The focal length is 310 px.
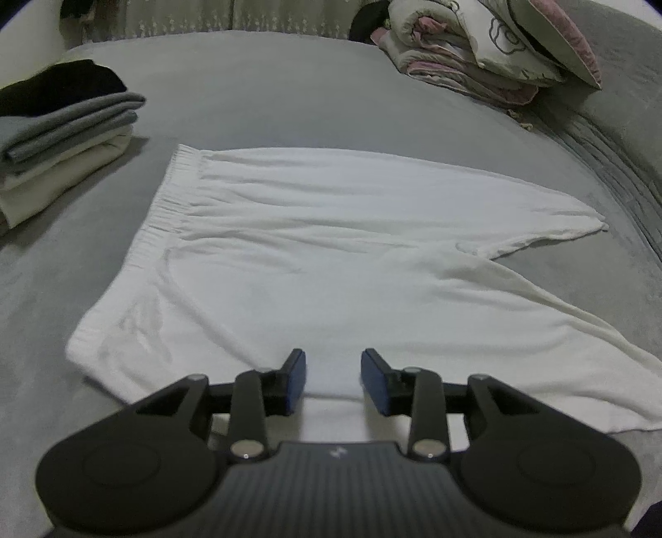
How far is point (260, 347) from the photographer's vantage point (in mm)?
167

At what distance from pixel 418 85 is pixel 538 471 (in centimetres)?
87.9

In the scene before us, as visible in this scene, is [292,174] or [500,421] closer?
[500,421]

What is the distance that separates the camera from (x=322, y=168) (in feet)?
0.98

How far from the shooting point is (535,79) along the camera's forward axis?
646 millimetres

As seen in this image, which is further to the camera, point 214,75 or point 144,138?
point 214,75

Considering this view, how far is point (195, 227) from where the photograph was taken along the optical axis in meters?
0.21

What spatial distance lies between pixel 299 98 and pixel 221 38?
77.6 cm

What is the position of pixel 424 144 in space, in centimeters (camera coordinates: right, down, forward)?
(12.6, -20.5, 40.5)

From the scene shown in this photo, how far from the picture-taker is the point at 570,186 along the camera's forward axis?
49.4cm

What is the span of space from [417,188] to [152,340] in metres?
0.28

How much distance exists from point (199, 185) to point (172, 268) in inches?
3.87

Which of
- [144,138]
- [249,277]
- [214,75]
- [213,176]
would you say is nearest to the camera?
[249,277]

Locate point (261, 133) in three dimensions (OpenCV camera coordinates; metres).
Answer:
(-0.092, -0.181, 0.330)

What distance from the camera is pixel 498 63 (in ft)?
2.02

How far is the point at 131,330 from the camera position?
152 mm

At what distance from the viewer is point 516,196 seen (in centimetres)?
36.7

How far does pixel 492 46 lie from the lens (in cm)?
59.1

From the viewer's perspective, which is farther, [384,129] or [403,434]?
[384,129]

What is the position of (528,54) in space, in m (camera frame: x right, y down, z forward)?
(0.572, -0.692, 0.593)

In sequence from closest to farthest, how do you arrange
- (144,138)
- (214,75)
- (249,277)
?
(249,277), (144,138), (214,75)

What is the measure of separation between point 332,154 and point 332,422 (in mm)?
277

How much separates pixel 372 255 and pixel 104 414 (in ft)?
0.69
